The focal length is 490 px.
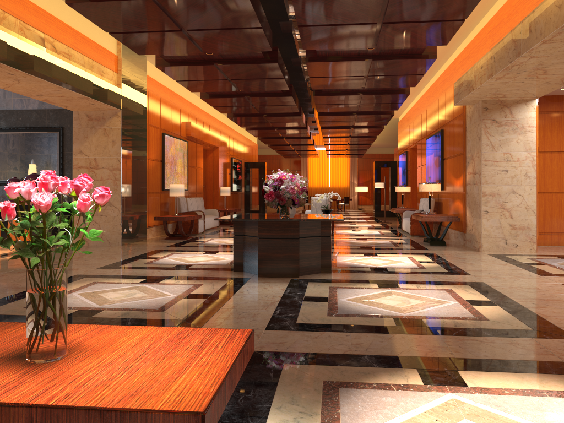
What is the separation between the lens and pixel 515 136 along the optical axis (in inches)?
343

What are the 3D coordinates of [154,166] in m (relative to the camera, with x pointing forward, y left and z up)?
(11.78, 3.08, 0.61)

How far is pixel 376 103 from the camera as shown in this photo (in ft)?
39.7

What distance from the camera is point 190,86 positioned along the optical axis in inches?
400

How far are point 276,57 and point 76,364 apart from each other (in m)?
7.45

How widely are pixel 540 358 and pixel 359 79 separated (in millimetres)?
7198

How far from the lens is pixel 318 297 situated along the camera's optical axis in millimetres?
4942

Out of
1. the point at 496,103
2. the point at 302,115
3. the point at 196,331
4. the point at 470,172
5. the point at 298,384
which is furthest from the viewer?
the point at 302,115

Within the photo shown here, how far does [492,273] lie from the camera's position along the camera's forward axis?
6.44 meters

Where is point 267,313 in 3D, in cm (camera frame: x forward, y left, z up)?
(431, 12, -107)

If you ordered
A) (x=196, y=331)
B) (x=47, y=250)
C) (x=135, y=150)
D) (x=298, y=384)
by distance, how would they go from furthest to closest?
(x=135, y=150) → (x=298, y=384) → (x=196, y=331) → (x=47, y=250)

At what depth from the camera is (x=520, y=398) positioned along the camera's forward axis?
2.51 meters

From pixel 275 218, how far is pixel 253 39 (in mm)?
2779

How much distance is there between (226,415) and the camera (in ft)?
7.61

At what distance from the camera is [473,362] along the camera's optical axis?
3044mm

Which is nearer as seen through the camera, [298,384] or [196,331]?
[196,331]

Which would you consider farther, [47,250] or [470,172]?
[470,172]

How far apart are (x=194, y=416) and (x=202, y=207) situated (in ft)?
45.1

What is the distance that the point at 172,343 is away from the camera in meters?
1.69

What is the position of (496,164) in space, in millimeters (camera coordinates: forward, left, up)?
(8749, -3846, 494)

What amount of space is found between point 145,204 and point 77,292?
599cm

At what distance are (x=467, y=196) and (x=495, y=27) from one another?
10.9ft

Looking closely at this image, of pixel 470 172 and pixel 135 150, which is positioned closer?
pixel 470 172
